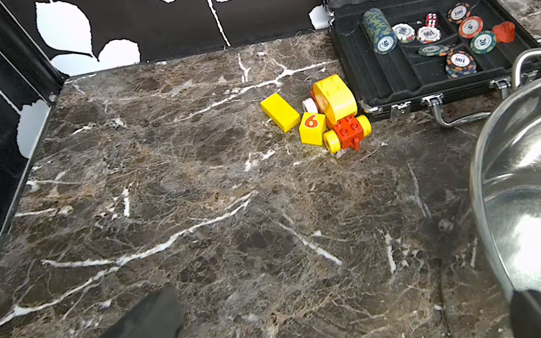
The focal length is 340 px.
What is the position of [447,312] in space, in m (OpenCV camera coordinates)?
(0.171, 0.129, 0.326)

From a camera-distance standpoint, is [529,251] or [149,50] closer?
[529,251]

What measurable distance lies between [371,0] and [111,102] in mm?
443

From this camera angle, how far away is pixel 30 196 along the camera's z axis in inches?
20.07

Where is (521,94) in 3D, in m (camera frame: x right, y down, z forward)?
(0.204, -0.055, 0.239)

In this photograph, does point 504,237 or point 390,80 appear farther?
point 390,80

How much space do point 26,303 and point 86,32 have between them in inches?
14.66

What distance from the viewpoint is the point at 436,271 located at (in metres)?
0.348

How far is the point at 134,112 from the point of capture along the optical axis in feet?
1.842

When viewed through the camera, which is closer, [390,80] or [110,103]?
[390,80]

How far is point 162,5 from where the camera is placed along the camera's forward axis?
1.868 ft

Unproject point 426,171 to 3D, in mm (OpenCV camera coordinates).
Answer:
(195, 3, 406)

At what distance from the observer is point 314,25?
0.615 meters

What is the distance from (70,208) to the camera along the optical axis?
0.487 metres

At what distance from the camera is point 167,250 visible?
431 mm

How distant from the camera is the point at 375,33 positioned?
497 mm

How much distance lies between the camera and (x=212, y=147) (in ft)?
1.624

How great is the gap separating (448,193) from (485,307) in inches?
4.62

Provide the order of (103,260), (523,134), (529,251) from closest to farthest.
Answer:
(523,134), (529,251), (103,260)

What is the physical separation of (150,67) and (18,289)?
0.325 m

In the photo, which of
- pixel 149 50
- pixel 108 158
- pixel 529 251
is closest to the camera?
pixel 529 251

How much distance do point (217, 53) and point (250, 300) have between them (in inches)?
15.22

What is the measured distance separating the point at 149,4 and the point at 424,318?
56.3cm
